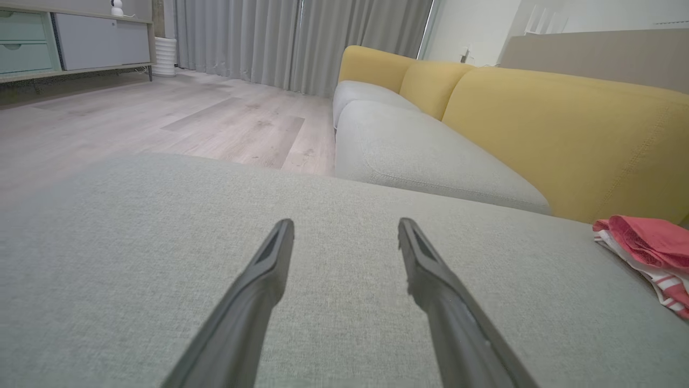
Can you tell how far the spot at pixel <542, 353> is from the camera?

~21.4 centimetres

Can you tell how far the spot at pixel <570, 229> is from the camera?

~46.3 centimetres

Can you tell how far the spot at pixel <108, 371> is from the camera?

~14.8 centimetres

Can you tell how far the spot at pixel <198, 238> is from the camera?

~25.1 centimetres

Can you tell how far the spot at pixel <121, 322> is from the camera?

~17.2 centimetres

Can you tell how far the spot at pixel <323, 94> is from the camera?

~351.6 centimetres

